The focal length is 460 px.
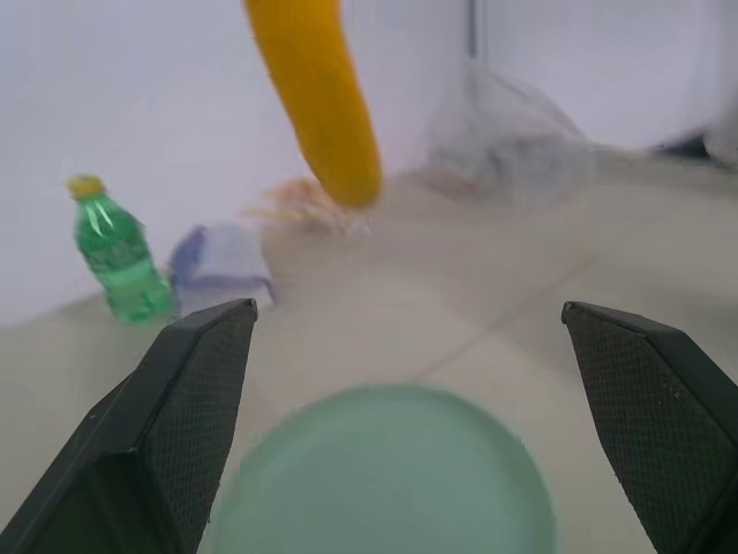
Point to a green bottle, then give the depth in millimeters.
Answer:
[115,248], 490 millimeters

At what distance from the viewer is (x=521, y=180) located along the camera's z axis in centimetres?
64.4

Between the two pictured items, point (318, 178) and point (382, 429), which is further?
point (382, 429)

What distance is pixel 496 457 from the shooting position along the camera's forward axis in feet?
1.00

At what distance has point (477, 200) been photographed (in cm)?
67.4

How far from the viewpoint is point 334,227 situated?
618 millimetres

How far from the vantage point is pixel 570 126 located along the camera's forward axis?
596 millimetres

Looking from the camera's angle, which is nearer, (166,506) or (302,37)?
(166,506)

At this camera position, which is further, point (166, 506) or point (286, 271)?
point (286, 271)

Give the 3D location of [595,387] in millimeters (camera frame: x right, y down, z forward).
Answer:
(45, 22, 92)

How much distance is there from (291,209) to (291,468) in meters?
0.38

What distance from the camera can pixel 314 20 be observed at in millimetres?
181

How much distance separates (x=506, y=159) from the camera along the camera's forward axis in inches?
25.42

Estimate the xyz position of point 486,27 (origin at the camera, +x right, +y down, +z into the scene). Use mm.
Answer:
(198, -426, 783)

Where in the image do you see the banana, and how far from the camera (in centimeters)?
(318,99), 20.1 centimeters

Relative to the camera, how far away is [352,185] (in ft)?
0.79

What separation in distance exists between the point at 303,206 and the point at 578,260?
0.34 metres

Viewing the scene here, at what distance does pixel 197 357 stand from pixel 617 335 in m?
0.07

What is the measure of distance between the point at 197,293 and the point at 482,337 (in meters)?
0.29
